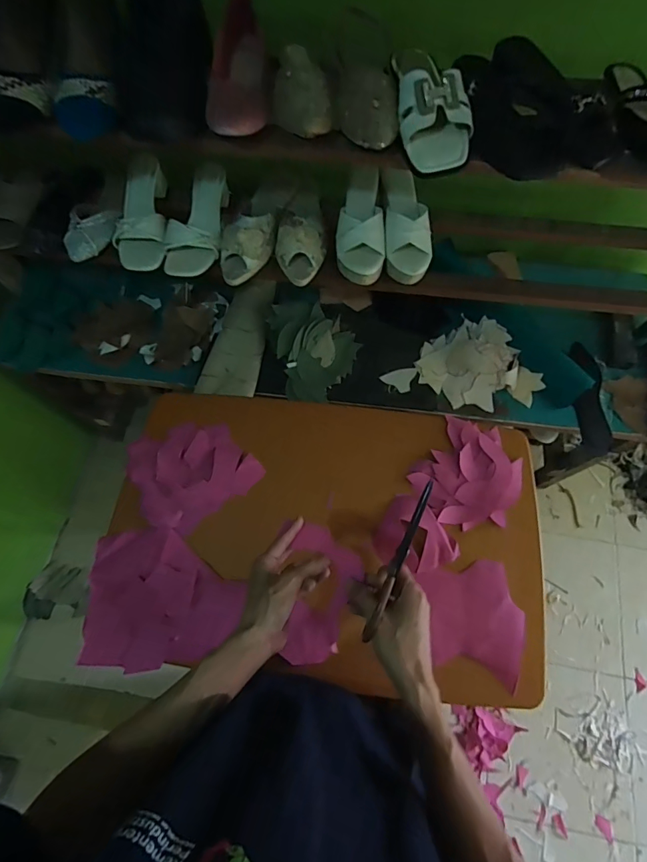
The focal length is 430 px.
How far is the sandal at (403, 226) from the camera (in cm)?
73.7
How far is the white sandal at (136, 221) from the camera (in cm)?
76.9
